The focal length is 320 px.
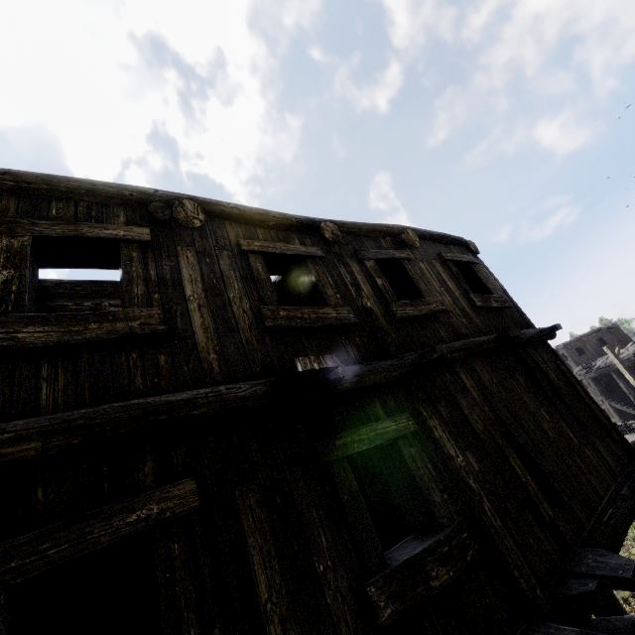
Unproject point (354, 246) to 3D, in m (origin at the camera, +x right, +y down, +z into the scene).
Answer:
(0.66, -1.25, 5.59)

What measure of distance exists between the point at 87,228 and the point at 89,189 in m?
0.66

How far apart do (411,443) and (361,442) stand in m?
0.71

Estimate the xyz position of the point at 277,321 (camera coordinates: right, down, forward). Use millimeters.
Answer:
(-465, 52, 3674)

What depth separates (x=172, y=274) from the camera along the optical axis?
351cm

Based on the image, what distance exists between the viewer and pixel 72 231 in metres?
3.16

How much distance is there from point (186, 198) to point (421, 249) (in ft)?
15.1

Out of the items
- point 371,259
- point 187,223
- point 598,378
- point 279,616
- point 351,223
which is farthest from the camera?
point 598,378

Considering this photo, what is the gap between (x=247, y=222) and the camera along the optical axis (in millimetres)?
4656

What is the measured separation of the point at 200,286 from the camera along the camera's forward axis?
3.59 metres

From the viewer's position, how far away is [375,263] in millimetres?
5453

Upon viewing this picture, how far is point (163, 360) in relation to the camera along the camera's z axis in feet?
9.45

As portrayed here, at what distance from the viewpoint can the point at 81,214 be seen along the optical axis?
343 cm

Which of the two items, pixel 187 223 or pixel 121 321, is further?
pixel 187 223

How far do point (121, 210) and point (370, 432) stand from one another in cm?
376

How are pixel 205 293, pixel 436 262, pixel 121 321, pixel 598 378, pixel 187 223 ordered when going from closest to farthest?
pixel 121 321 < pixel 205 293 < pixel 187 223 < pixel 436 262 < pixel 598 378

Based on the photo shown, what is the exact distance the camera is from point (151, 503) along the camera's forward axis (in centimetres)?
217

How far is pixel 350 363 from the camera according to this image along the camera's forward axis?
13.0 feet

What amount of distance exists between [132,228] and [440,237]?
622 centimetres

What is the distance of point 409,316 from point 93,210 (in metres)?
4.32

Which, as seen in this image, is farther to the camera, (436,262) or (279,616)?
(436,262)

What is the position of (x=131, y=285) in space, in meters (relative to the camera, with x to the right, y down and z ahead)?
(-1.84, -0.32, 3.14)

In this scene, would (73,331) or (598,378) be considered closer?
(73,331)
